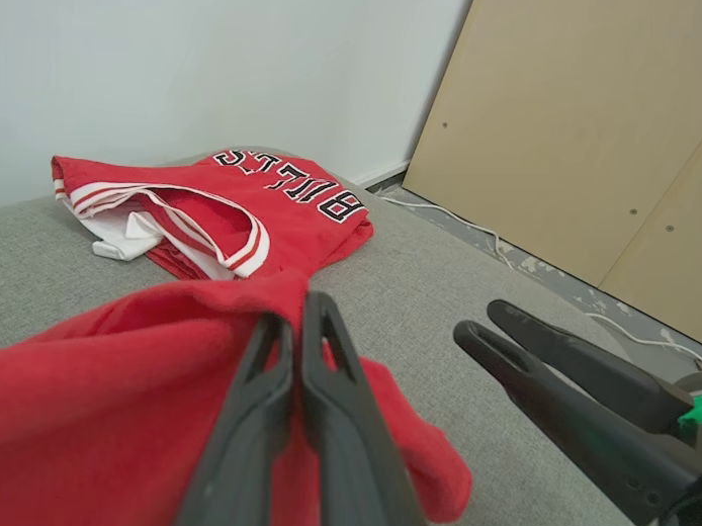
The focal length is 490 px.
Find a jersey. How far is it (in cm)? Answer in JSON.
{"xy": [243, 215], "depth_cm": 33.7}
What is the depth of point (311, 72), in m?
0.813
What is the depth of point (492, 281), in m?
0.450
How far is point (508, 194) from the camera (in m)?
1.298
